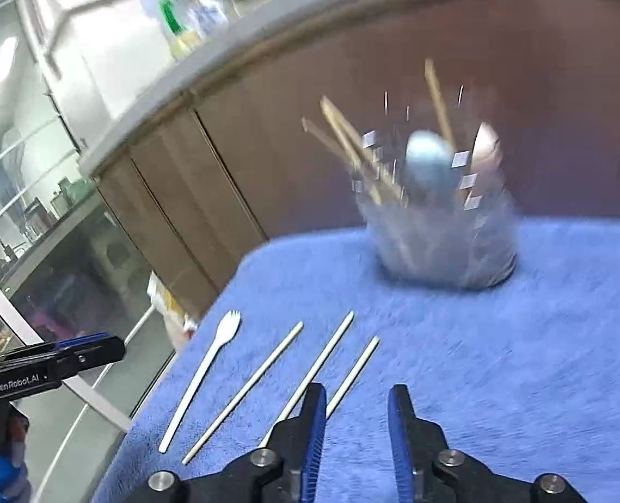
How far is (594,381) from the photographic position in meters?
0.159

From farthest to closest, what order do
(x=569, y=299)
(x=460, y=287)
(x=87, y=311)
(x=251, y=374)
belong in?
(x=87, y=311) → (x=251, y=374) → (x=460, y=287) → (x=569, y=299)

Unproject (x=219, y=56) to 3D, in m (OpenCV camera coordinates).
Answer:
(-0.126, -0.261, 0.380)

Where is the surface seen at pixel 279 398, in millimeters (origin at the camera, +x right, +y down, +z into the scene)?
(-31, 132, 284)

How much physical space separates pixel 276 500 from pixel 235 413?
0.262m

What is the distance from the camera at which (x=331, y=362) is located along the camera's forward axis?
0.291 meters

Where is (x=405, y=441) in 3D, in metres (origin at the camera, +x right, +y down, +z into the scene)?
(0.025, 0.050, 0.076)

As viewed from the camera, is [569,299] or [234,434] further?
[234,434]

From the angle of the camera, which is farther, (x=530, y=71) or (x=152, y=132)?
(x=152, y=132)

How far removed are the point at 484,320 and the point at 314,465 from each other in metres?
0.230

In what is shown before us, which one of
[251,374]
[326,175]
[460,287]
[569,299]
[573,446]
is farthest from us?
[326,175]

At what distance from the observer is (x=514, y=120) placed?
0.907ft

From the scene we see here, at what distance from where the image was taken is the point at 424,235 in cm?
28.1

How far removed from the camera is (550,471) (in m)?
0.131

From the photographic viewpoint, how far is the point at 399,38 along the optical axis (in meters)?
0.282

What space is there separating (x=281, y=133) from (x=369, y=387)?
333mm

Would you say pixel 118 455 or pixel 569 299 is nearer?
pixel 569 299

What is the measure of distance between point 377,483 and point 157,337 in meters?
1.192

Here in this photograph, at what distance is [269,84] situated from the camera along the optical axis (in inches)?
15.20

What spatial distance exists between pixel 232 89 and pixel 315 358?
36.1 centimetres

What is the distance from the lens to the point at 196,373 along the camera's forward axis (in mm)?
354

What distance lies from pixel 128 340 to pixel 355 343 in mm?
1078

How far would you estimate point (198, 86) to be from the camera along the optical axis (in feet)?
1.425
